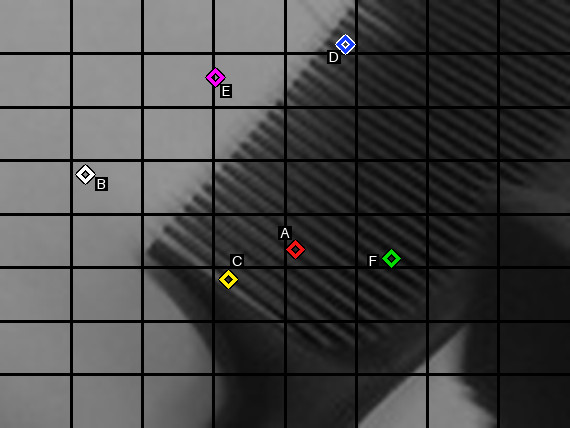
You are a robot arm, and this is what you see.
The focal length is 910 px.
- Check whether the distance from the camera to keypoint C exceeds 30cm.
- no
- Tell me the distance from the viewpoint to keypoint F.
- 17.0cm
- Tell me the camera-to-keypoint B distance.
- 16.8cm
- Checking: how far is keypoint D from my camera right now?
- 18.2cm
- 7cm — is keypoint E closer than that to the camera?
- no
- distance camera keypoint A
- 16.8cm
